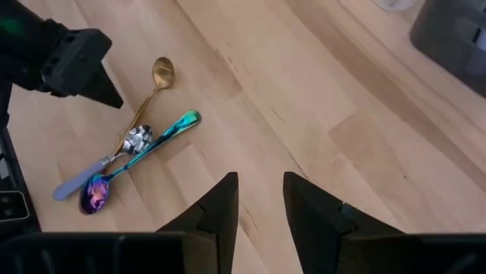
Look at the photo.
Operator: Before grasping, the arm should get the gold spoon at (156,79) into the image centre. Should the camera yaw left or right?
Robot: left
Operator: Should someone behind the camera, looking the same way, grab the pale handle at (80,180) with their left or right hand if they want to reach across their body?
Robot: right
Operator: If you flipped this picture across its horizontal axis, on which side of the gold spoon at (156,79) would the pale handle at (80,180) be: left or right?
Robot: left
